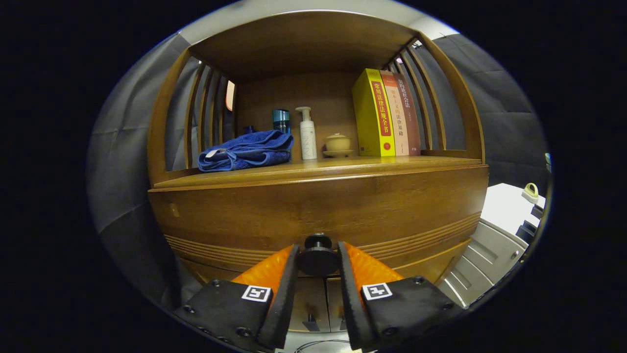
Along the viewing direction, how far away is the small lidded tea cup seen at (x=337, y=143) (millimetres)? Answer in a sentence. The depth at the small lidded tea cup seen at (x=337, y=143) is 413 mm.
Which one's nearer, the folded blue towel seen at (x=248, y=151) or pixel (x=395, y=150)? Answer in a sentence. Out of the folded blue towel seen at (x=248, y=151) and pixel (x=395, y=150), closest to the camera is the folded blue towel seen at (x=248, y=151).
Quick sanity check: pixel (x=421, y=191) more than 94 mm out from the camera? yes
Could you estimate how far the white pump bottle seen at (x=307, y=133) is from the camera (millimetres)? Answer in a sentence. The depth at the white pump bottle seen at (x=307, y=133) is 449 mm.
From the camera, how far is the teal cup seen at (x=281, y=120) (millimetres)? Answer in a sentence. The distance between the lens and the teal cup seen at (x=281, y=120) is 425 mm.
Estimate how far from the lens pixel (x=323, y=218) is. (in millimetres) Tell me briefly. The distance from the camera to pixel (x=323, y=218) is 152 mm.
the depth at pixel (x=384, y=122) (millimetres)? Tell me briefly. Measured from the camera, pixel (x=384, y=122) is 326 mm away.
Distance of pixel (x=334, y=127) from the lens (millimetres)? Tell me briefly. Pixel (x=334, y=127) appears at a camera distance of 492 mm.
